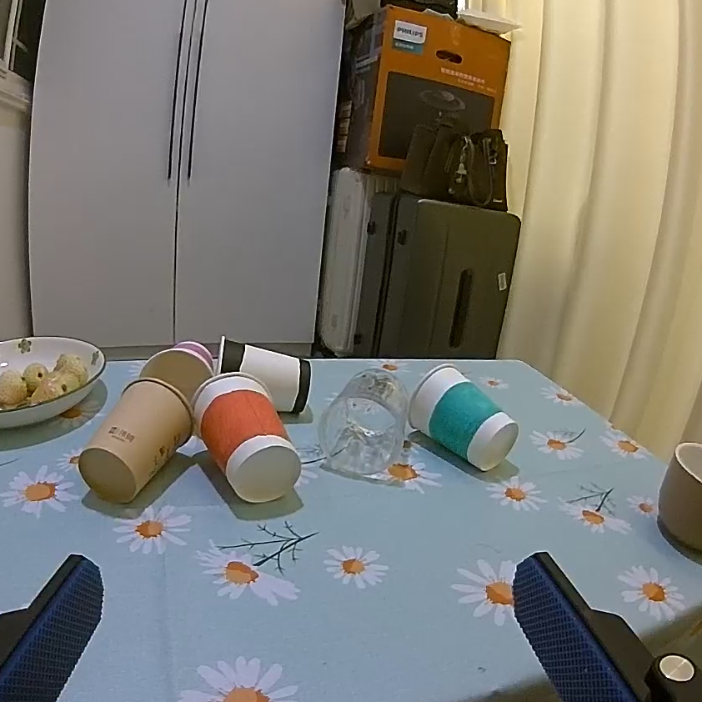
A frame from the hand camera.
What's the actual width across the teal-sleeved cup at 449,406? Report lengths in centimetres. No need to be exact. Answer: The true width of the teal-sleeved cup at 449,406 is 6 centimetres.
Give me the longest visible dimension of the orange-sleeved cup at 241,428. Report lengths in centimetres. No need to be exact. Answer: At its longest, the orange-sleeved cup at 241,428 measures roughly 11 centimetres.
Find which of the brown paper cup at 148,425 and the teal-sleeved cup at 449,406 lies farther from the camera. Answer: Depth comparison of the brown paper cup at 148,425 and the teal-sleeved cup at 449,406: the farther is the teal-sleeved cup.
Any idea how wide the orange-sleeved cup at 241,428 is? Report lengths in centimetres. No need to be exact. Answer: The span of the orange-sleeved cup at 241,428 from edge to edge is 6 centimetres.
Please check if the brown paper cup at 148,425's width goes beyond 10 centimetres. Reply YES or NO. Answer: NO
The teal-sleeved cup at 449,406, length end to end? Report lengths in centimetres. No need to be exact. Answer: The length of the teal-sleeved cup at 449,406 is about 11 centimetres.
